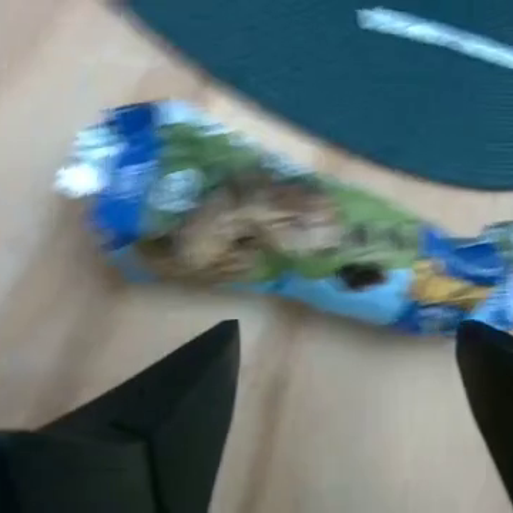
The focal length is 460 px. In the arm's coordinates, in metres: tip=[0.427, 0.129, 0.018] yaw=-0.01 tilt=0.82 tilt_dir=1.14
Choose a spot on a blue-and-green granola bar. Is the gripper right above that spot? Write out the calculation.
Blue-and-green granola bar: pixel (304, 255)
Spot straight below the gripper: (322, 348)
Gap right in the picture ≈ -0.018 m
Gap up in the picture ≈ 0.014 m
Picture right, in the arm's axes = (cos(yaw), sin(yaw)) = (cos(-0.01), sin(-0.01)) = (1.000, -0.010)
Picture up, in the arm's axes = (-sin(yaw), cos(yaw)) = (0.010, 1.000)
Move = gap right * picture right + gap up * picture up = -0.018 * (1.000, -0.010) + 0.014 * (0.010, 1.000) = (-0.018, 0.014) m
New position = tip + move = (0.427, 0.129) + (-0.018, 0.014) = (0.409, 0.143) m
Length of the move = sqrt((-0.018)^2 + 0.014^2) = 0.023 m
Lined up (within 0.02 m)? 0.023 >= 0.02, so no
